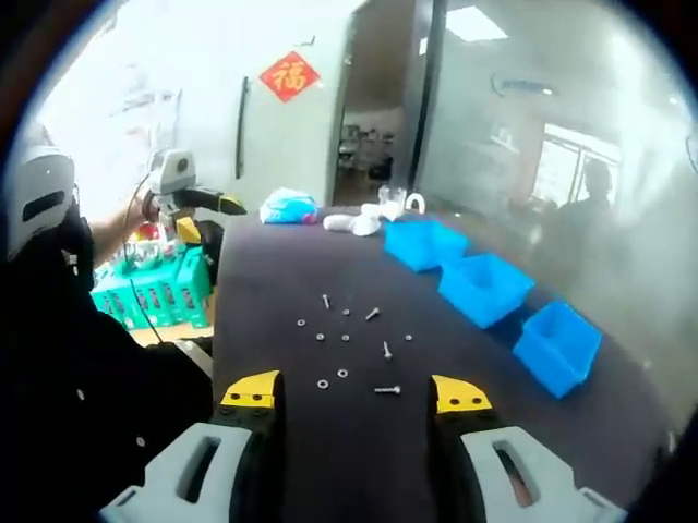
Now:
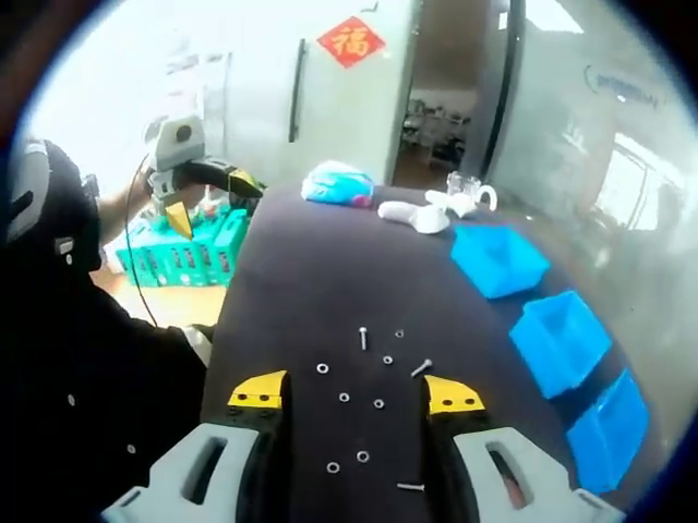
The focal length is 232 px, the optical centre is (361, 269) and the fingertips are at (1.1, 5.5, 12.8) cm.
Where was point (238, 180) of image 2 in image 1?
[227, 202]
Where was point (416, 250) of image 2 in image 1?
[356, 247]
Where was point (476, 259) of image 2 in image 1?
[404, 246]
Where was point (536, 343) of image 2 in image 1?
[463, 292]
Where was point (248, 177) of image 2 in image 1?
[234, 198]
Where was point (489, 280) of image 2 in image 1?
[416, 258]
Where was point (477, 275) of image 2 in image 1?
[406, 256]
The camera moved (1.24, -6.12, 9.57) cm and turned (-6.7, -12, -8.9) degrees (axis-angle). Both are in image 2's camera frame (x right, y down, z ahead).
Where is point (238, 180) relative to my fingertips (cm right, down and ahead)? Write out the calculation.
In image 1: (227, 202)
Lens distortion: too large to triangulate
Depth by eye: about 22.6 cm
Right of the camera: about -14.3 cm
Down from the camera: about -10.3 cm
From the fingertips = (right, down, depth) - fingertips = (-14.3, -10.3, 22.6) - (1.1, 5.5, 12.8) = (-15.4, -15.8, 9.8) cm
Between the fingers? no
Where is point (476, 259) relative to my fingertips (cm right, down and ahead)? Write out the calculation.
In image 1: (404, 246)
Lens distortion: small
With the camera's turn undone = (404, 246) rotated by (6.7, 12, 8.9) degrees = (464, 227)
Parallax in y = 227 - 259 = -32 px
Pixels from centre = 227 - 269 = -42 px
Depth = (focal length * move down - pixels from centre * move ahead) / parallax = (232 * (-6.12) - (-42) * 9.57) / (-32) = (-1419.84 - (-401.94)) / (-32) = -1017.9 / (-32) = 31.8 cm
Right of the camera: about 17.1 cm
Down from the camera: about -1.4 cm
From the fingertips = (right, down, depth) - fingertips = (17.1, -1.4, 31.8) - (1.1, 5.5, 12.8) = (16.0, -6.9, 19.0) cm
Between the fingers? no
